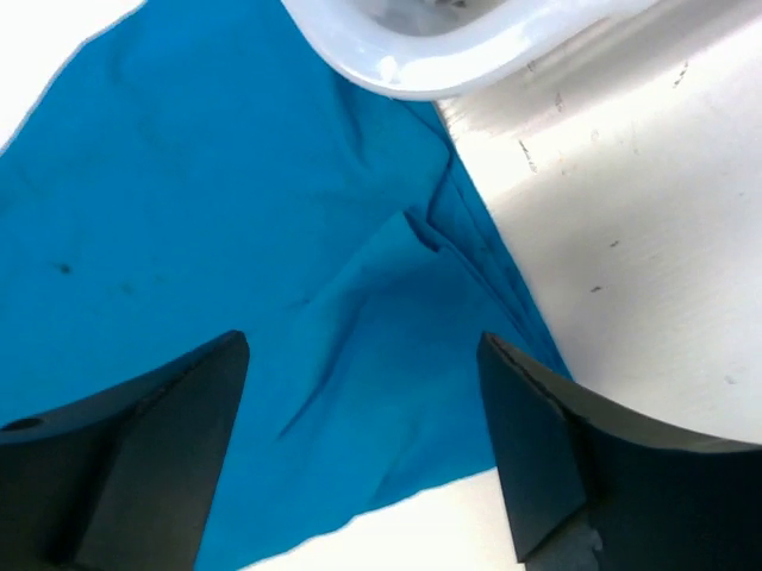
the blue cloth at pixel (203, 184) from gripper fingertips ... 6.0 inches
